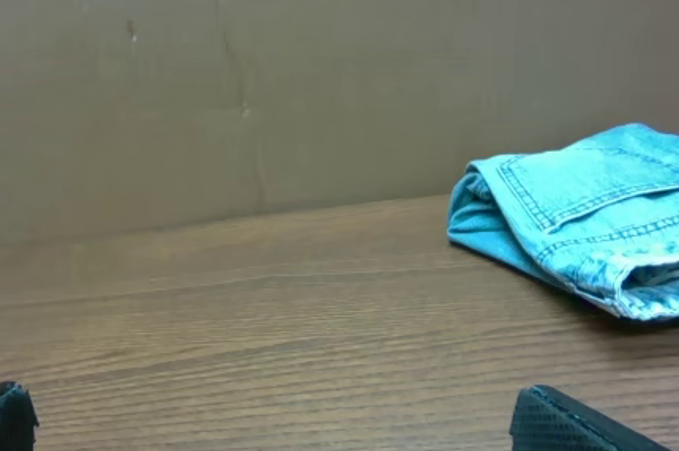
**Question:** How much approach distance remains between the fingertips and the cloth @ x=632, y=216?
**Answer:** Approx. 0.280 metres.

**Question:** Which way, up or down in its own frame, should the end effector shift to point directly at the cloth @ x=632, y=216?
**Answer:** Down.

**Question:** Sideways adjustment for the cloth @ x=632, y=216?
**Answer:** 0.270 metres right.

